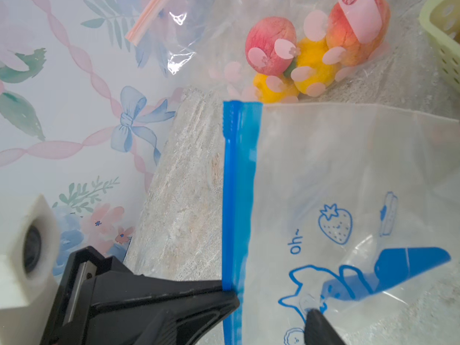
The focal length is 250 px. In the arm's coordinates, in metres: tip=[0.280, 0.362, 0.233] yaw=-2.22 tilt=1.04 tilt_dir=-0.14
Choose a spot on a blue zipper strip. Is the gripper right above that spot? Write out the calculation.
Blue zipper strip: at (241, 114)
Going straight down, the gripper lands at: (380, 304)
Offset right in the picture ≈ 0.012 m (measured in the arm's xy plane; from this camera angle, the point appears left of the landing spot)
Offset up in the picture ≈ 0.075 m
Picture right, in the arm's axes = (cos(yaw), sin(yaw)) = (cos(-2.22), sin(-2.22)) = (-0.605, -0.797)
Picture up, in the arm's axes = (-sin(yaw), cos(yaw)) = (0.797, -0.605)
Move = offset right * picture right + offset up * picture up = 0.012 * (-0.605, -0.797) + 0.075 * (0.797, -0.605) = (0.053, -0.055) m
Goal = tip + move = (0.280, 0.362) + (0.053, -0.055) = (0.333, 0.307) m
Length of the move = sqrt(0.053^2 + (-0.055)^2) = 0.076 m
Lined up (within 0.02 m)? 0.076 >= 0.02, so no
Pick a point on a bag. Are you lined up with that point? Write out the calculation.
Bag: at (261, 51)
Going straight down, the gripper lands at: (380, 304)
Offset right in the picture ≈ -0.051 m
Offset up in the picture ≈ 0.246 m
Picture right, in the arm's axes = (cos(yaw), sin(yaw)) = (cos(-2.22), sin(-2.22)) = (-0.605, -0.797)
Picture up, in the arm's axes = (-sin(yaw), cos(yaw)) = (0.797, -0.605)
Move = offset right * picture right + offset up * picture up = -0.051 * (-0.605, -0.797) + 0.246 * (0.797, -0.605) = (0.227, -0.108) m
Goal = tip + move = (0.280, 0.362) + (0.227, -0.108) = (0.507, 0.254) m
Length of the move = sqrt(0.227^2 + (-0.108)^2) = 0.251 m
Lined up (within 0.02 m)? 0.251 >= 0.02, so no
